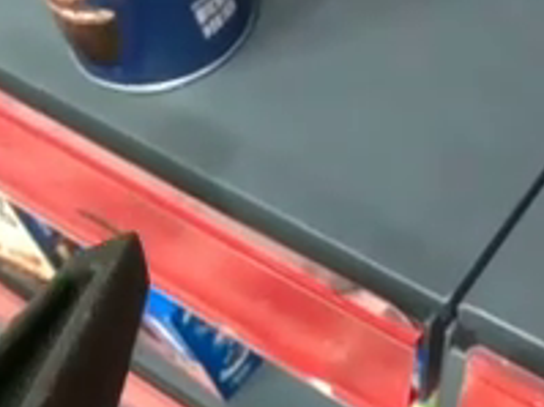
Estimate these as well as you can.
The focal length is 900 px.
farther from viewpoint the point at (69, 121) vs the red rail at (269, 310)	point at (69, 121)
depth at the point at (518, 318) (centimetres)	23
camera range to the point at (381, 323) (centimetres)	25
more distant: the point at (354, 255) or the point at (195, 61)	point at (195, 61)
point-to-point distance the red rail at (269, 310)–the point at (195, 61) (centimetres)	9
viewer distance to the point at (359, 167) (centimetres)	28
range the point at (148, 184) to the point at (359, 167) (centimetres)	7
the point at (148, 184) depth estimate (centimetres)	29
